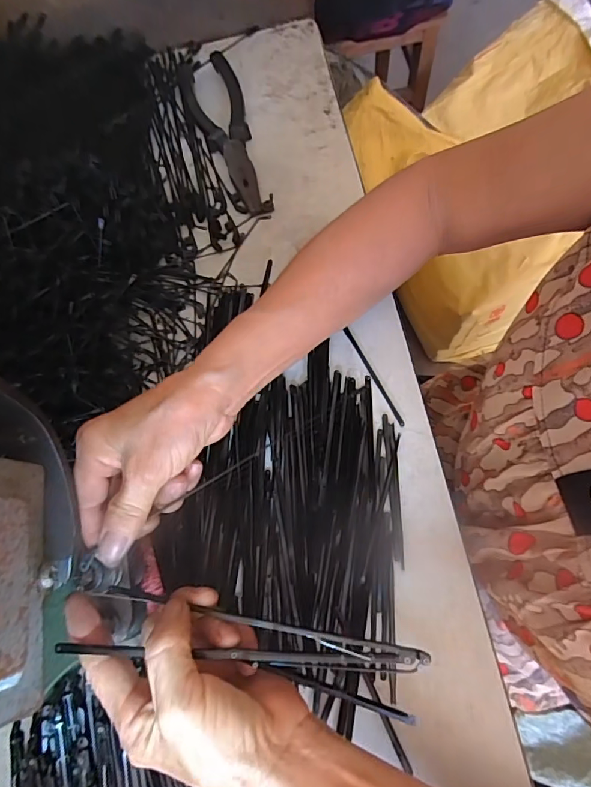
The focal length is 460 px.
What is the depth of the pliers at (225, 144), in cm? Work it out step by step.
Edges: (212, 52), (266, 216)
Real span across the view ≈ 16.0 cm
Span in pixels = √((266 − 212)² + (216 − 52)²) = 173 px
Depth = focal length × real span / span in pixels = 460 × 16.0 / 173 = 42.5 cm
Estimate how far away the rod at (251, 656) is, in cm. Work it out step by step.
Edges: (61, 654), (430, 658)
Real span across the view ≈ 18.5 cm
Span in pixels = √((430 − 61)² + (658 − 654)²) = 369 px
Depth = focal length × real span / span in pixels = 460 × 18.5 / 369 = 23.1 cm
